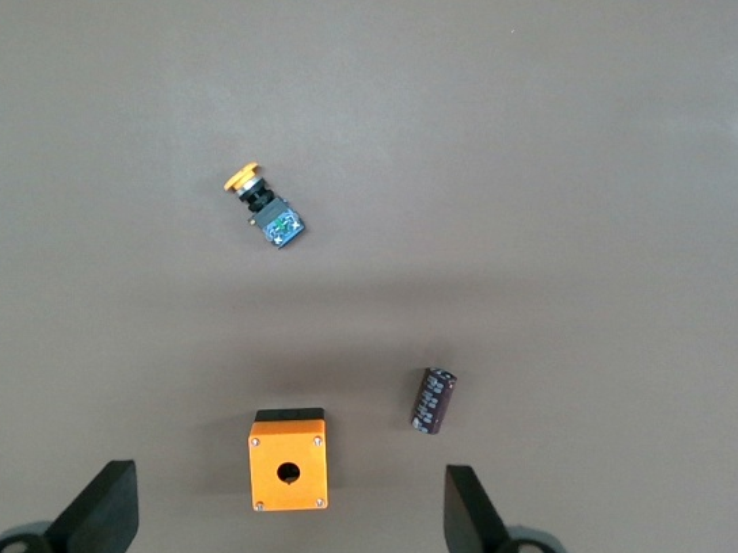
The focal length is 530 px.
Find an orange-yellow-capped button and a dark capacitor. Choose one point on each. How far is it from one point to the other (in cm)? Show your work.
Orange-yellow-capped button: at (262, 206), depth ≈ 48.9 cm
Dark capacitor: at (434, 399), depth ≈ 52.6 cm
Offset in the image plane ≈ 25.1 cm
Depth offset = 52.6 - 48.9 = 3.7 cm
Total distance = sqrt(offset in the image plane^2 + depth offset^2) = sqrt(25.1^2 + 3.7^2) = 25.4 cm
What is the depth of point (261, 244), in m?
0.520
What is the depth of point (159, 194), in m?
0.510
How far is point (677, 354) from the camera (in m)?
0.547
